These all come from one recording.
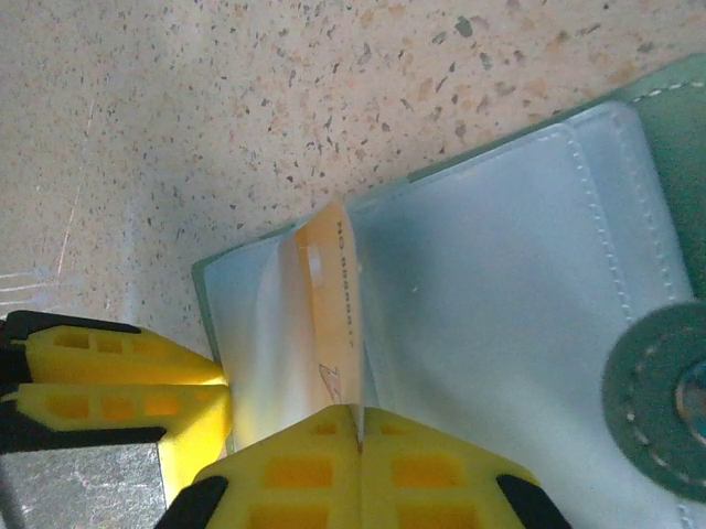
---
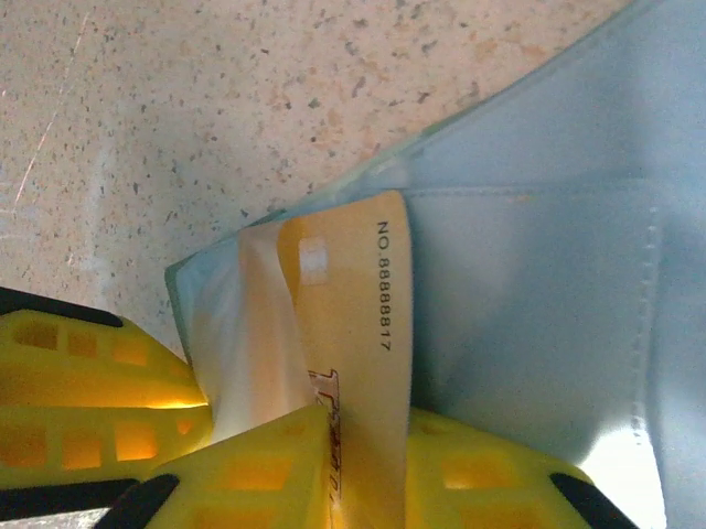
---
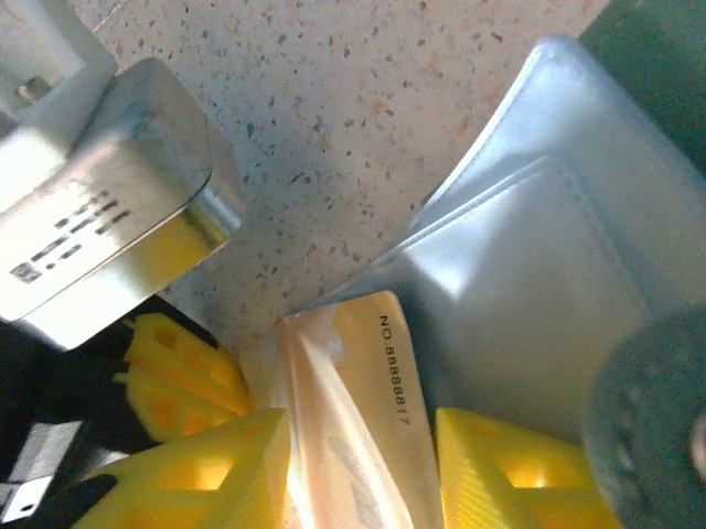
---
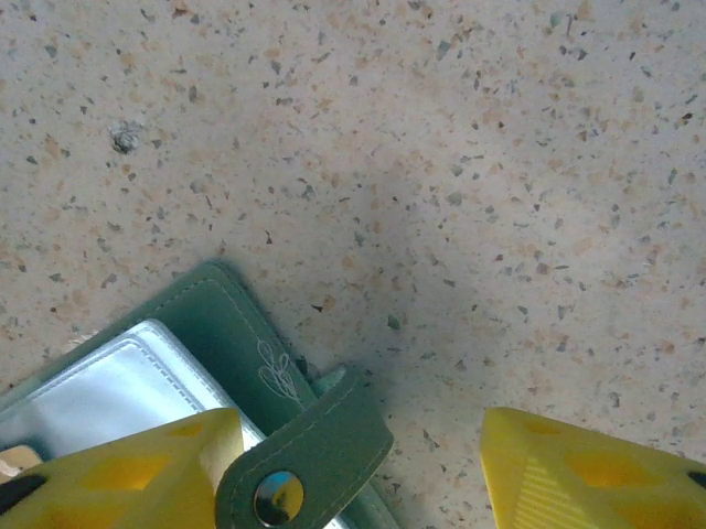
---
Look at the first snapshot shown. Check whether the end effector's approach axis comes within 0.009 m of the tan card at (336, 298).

no

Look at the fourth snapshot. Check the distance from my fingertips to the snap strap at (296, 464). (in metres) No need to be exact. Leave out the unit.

0.02

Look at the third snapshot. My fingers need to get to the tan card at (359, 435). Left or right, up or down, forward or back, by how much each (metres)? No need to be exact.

0.00 to the left, 0.01 down, 0.01 forward

